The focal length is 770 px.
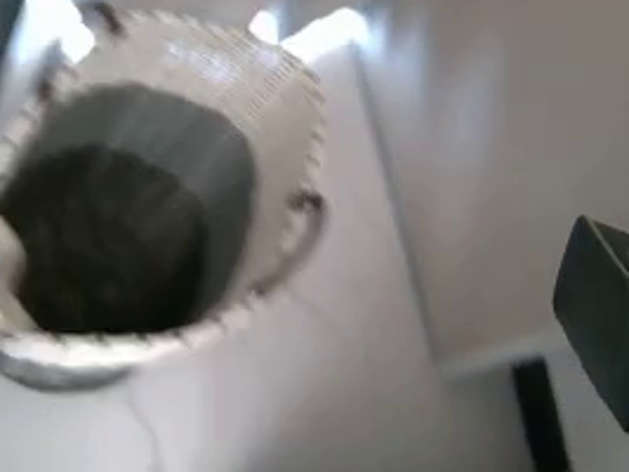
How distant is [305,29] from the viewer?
168.1cm

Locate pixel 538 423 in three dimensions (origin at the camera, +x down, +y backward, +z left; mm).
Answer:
(379, -1592, -448)

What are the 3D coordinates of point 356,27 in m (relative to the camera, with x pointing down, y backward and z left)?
(-0.479, -1.793, -0.092)

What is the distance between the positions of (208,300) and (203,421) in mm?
285

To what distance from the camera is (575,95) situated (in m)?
1.389

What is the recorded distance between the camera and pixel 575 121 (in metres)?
1.387

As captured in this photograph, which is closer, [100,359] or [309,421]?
[100,359]

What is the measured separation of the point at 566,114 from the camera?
55.07 inches

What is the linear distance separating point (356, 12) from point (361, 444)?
974mm

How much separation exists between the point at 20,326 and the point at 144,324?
1.523ft

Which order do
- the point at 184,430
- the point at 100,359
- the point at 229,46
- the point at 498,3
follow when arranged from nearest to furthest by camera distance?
the point at 100,359 < the point at 229,46 < the point at 184,430 < the point at 498,3

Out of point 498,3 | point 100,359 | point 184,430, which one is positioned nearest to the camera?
point 100,359

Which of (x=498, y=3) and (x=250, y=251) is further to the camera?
(x=498, y=3)

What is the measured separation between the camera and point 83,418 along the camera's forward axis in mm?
1118

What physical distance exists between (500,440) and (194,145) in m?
0.934

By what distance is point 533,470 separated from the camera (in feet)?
5.340

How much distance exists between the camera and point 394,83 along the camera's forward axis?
1.700 meters

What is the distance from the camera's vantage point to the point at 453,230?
1.571m

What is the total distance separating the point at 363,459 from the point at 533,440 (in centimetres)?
39.8

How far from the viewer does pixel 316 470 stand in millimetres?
1336

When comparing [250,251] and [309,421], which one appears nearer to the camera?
[250,251]

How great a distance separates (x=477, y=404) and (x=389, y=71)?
734 mm

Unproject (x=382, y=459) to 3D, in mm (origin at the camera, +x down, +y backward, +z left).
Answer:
(413, -1430, -124)
